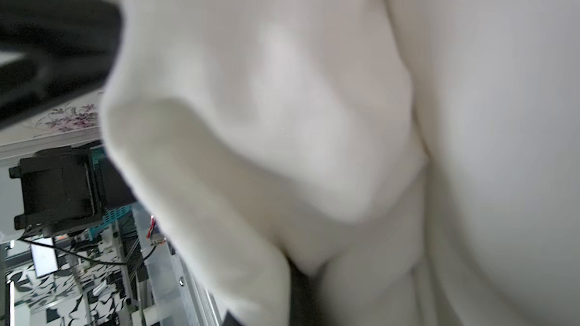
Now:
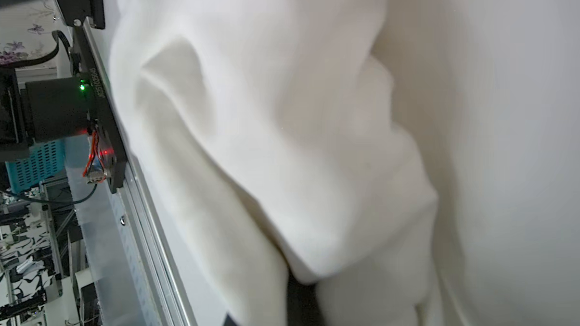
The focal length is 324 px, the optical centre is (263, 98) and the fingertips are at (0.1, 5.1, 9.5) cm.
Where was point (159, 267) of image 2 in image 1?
[210, 319]
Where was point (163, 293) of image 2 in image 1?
out of view
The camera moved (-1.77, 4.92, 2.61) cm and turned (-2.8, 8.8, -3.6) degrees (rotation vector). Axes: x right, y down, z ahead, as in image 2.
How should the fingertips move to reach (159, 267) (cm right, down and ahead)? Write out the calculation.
In image 1: (210, 319)
Lens distortion: small, but non-square pixels can throw off triangulation
Depth ≈ 27.4 cm
Right of the camera ≈ -8.9 cm
Down from the camera ≈ 13.3 cm
From the fingertips = (right, down, depth) - fingertips = (-8.9, 13.3, 27.4) - (0.1, 5.1, 9.5) = (-9.0, 8.2, 17.9) cm
Between the fingers? no
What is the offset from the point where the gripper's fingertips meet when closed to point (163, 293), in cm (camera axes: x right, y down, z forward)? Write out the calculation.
In image 1: out of view, so can't triangulate
Depth ≈ 27.2 cm
Right of the camera ≈ -8.4 cm
Down from the camera ≈ 15.3 cm
From the fingertips = (right, down, depth) - fingertips = (-8.4, 15.3, 27.2) - (0.1, 5.1, 9.5) = (-8.5, 10.2, 17.7) cm
Between the fingers? no
